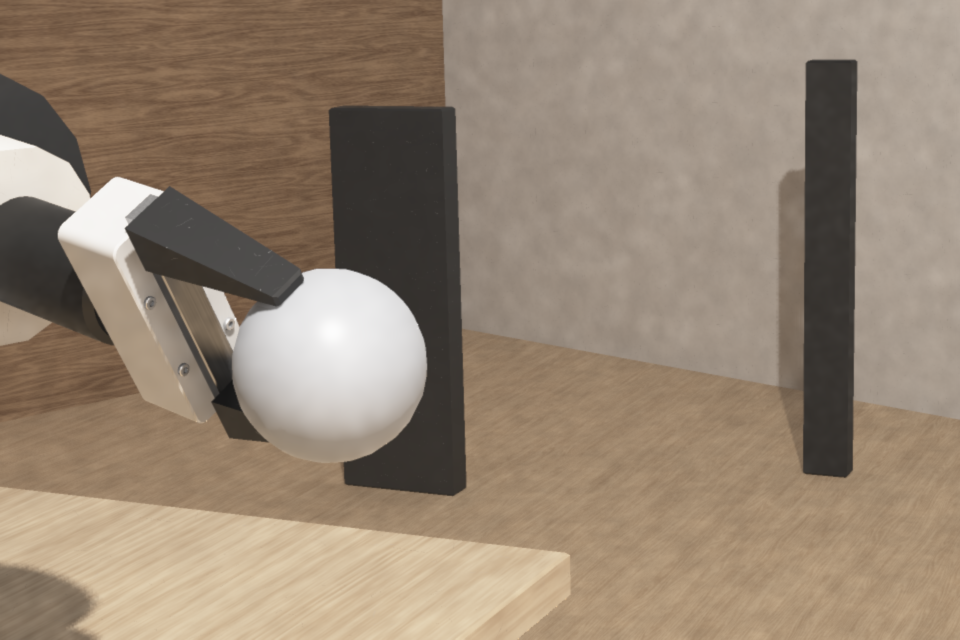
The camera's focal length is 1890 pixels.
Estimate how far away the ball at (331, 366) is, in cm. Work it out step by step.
Physical size ~ 6.5 cm
Endpoints: (248, 419), (412, 316)
Size in pixels = sqrt((412 - 248)**2 + (419 - 316)**2) = 194 px
Depth = focal length * physical size / size in pixels = 1890 * 6.5 / 194 = 63.3 cm
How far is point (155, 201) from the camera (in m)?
0.65
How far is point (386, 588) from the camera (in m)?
1.13
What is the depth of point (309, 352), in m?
0.62
